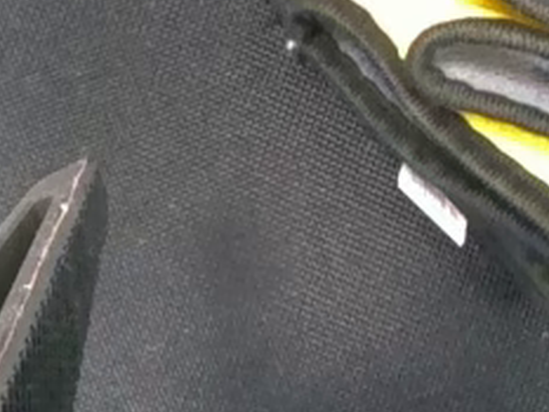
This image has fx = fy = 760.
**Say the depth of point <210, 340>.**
19.2 cm

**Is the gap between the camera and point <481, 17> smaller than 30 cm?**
Yes

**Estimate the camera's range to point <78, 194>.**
10.7 cm

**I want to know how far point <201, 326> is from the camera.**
19.2 cm

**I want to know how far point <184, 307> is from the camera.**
19.2 cm

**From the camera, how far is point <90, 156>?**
19.2 cm

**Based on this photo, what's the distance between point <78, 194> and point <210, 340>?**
9.3 cm

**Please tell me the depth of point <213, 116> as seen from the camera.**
19.8 cm

